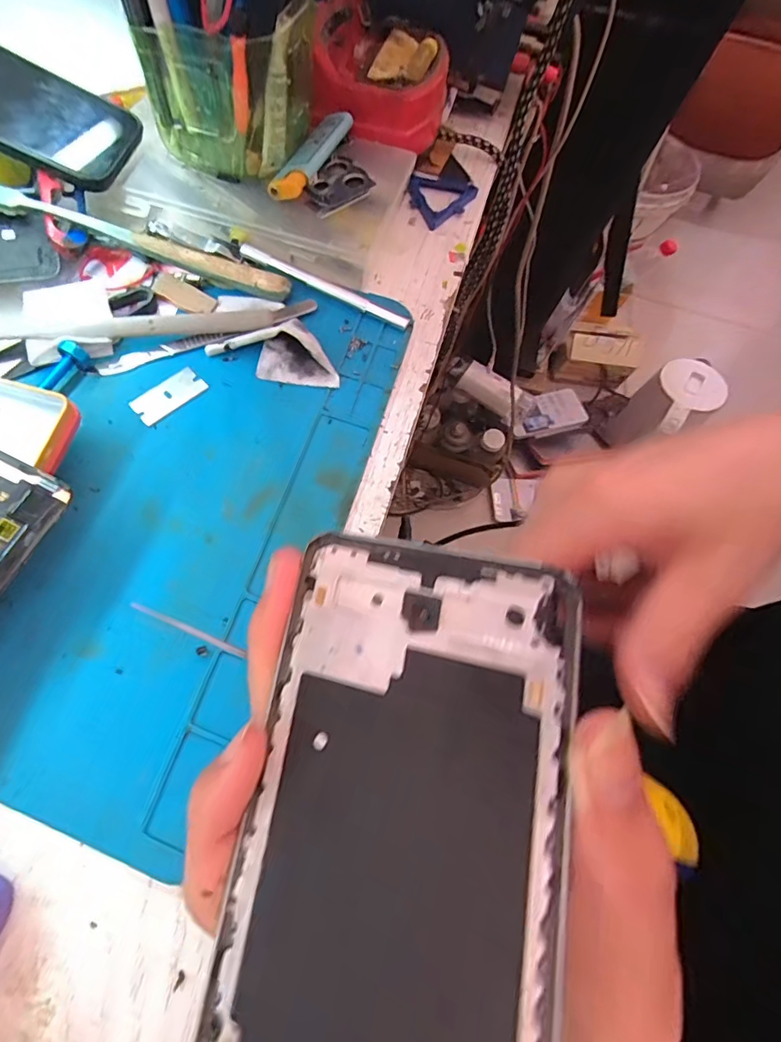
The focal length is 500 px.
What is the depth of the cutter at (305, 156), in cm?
31.2
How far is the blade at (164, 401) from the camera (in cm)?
27.3
